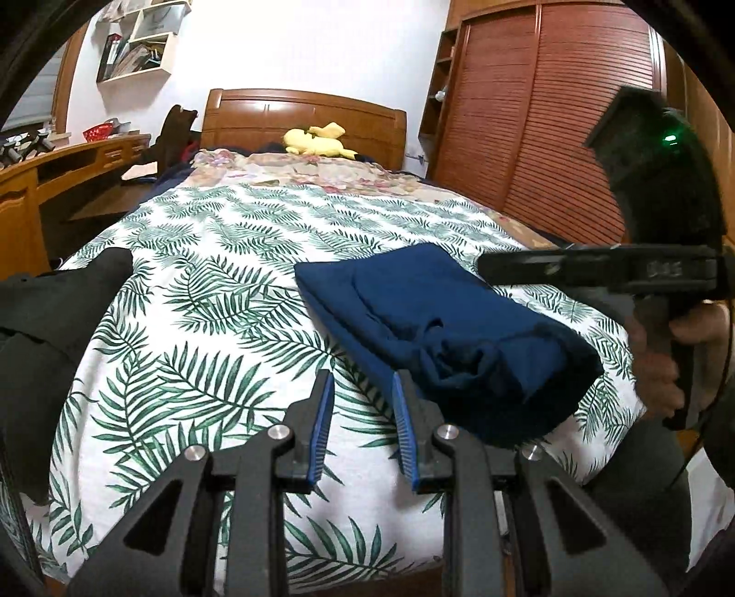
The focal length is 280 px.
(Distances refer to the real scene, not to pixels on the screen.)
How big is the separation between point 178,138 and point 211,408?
4.692 ft

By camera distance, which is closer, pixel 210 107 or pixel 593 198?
pixel 593 198

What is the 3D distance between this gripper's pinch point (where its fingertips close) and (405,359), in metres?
0.070

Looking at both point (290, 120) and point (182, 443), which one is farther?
point (290, 120)

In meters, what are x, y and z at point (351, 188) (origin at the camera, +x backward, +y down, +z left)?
(-1.128, -0.499, 0.059)

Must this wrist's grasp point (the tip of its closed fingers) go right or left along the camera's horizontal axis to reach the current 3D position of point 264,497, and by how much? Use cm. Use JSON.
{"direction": "left", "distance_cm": 2.3}

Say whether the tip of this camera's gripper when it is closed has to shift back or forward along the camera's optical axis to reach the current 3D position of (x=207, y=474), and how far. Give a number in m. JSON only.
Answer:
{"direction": "back", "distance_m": 0.072}

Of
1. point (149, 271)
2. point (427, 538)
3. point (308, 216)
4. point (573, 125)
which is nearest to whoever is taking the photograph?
point (427, 538)

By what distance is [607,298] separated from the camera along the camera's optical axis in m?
0.463

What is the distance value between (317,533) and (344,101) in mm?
2198

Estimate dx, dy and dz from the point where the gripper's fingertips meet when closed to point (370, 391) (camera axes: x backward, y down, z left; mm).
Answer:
(-94, 36, -4)

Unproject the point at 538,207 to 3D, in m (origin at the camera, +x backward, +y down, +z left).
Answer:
(-1.033, -0.439, -0.771)

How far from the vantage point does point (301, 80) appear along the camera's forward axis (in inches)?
58.20

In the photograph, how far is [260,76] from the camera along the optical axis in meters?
1.357

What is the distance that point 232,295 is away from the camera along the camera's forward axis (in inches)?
12.68

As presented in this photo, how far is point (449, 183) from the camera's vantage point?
64.47 inches

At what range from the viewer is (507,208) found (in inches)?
47.61

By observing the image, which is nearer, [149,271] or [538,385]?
[538,385]

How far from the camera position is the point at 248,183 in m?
0.927

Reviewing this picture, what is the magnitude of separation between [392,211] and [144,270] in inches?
28.31

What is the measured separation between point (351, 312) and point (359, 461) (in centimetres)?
13.8

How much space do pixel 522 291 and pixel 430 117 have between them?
6.519 ft

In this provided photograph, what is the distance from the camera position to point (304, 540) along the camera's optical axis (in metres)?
0.115

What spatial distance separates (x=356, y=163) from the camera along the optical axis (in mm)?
1572

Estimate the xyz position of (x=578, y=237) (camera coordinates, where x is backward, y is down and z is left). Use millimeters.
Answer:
(-861, -270, -843)

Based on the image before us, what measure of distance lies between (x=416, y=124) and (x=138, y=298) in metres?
2.332

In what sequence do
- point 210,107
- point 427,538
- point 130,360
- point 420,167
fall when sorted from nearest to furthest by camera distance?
point 427,538, point 130,360, point 210,107, point 420,167
